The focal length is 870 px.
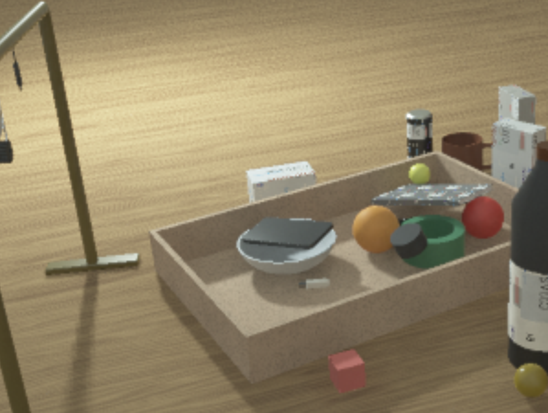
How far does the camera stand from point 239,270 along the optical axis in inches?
58.38

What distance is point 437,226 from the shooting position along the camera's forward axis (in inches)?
58.65

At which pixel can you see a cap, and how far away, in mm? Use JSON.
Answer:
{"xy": [409, 241], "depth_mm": 1366}

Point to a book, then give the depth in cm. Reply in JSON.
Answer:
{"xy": [433, 195], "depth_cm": 151.3}

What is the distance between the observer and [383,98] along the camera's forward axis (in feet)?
7.562

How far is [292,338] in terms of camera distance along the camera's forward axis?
1192 millimetres

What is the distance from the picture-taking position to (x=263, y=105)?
233.6 centimetres

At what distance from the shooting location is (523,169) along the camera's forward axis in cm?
152.0

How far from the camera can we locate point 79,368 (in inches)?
49.83

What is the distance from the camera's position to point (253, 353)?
1.171m

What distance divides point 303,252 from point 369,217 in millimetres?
137

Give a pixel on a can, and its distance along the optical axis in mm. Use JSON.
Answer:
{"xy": [418, 133], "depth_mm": 1743}

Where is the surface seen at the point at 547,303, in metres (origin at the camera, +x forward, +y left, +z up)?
(1.089, -0.349, -0.124)

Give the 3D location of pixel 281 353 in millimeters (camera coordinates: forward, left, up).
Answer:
(1192, -11, -201)
